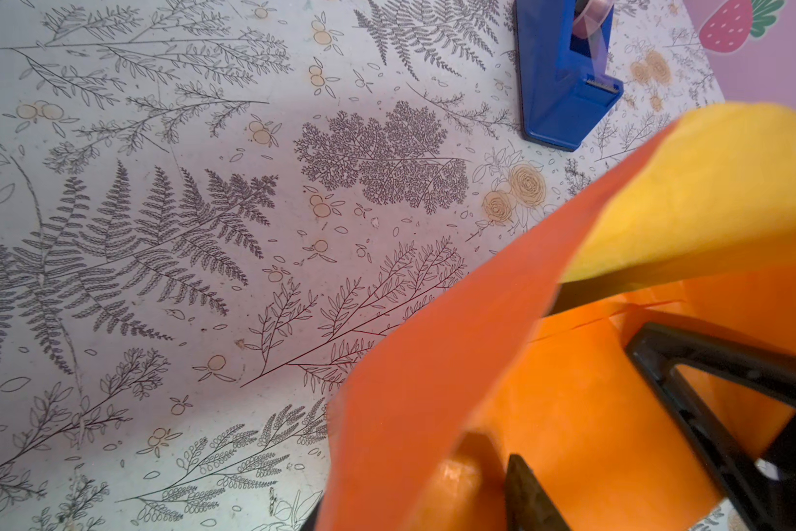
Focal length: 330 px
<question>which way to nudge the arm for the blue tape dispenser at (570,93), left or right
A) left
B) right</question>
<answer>B</answer>
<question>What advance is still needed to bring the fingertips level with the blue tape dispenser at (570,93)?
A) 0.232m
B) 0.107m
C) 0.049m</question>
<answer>A</answer>
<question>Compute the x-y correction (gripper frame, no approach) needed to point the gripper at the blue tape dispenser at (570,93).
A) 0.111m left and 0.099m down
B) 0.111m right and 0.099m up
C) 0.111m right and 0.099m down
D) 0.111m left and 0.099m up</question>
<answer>B</answer>
